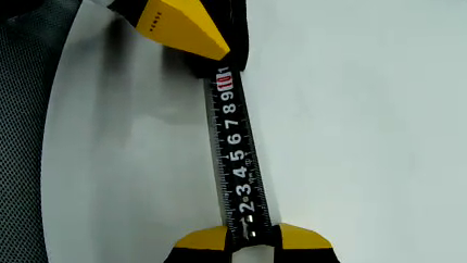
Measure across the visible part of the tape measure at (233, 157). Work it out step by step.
Physical size ≈ 2.3 cm
Opposite edges: (214, 162), (255, 153)
Apparent size = √((255 − 214)² + (162 − 153)²) = 42 px
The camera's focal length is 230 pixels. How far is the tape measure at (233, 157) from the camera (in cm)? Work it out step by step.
Distance = focal length × physical size ÷ apparent size = 230 × 2.3 ÷ 42 = 12.6 cm
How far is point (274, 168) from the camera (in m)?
0.139
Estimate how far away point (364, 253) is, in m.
0.116
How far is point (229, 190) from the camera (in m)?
0.114
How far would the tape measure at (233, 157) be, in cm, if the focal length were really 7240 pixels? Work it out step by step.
Distance = focal length × physical size ÷ apparent size = 7240 × 2.3 ÷ 42 = 396.5 cm
